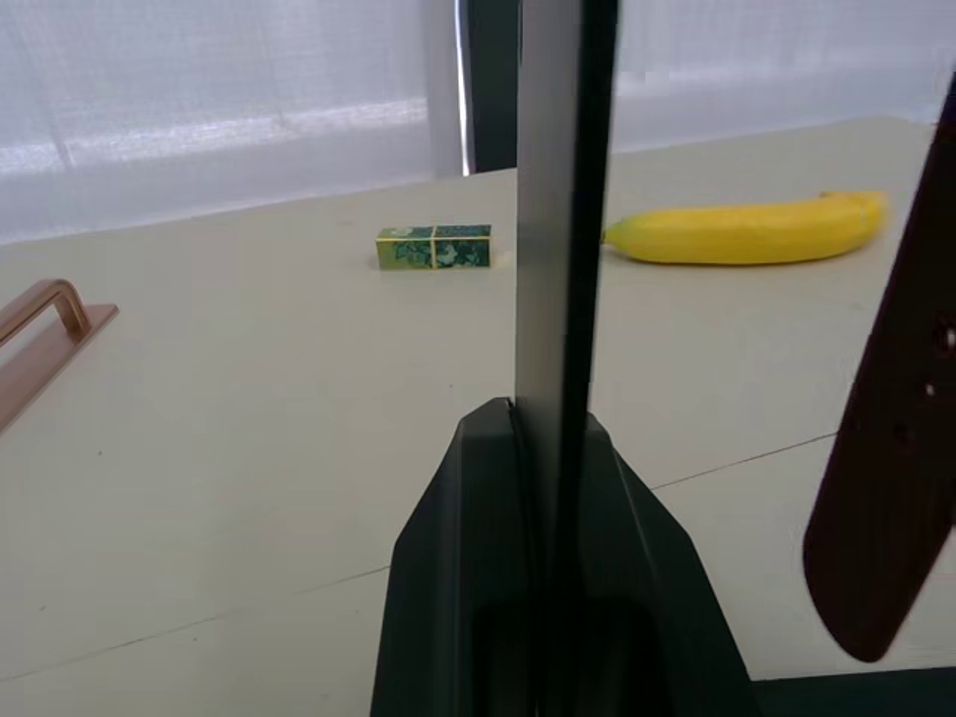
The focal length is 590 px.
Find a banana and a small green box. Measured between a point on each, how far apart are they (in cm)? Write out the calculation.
Banana: pixel (831, 224), depth ≈ 33.9 cm
Small green box: pixel (445, 245), depth ≈ 36.9 cm
Gap across the image ≈ 22.5 cm
Depth gap = 36.9 − 33.9 = 3.0 cm
Straight-line distance = √(gap across the image² + depth gap²) = √(22.5² + 3.0²) = 22.7 cm
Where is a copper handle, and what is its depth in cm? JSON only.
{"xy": [57, 292], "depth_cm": 32.1}
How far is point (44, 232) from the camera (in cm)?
57.9
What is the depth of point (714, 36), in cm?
67.9
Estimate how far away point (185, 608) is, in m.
0.18
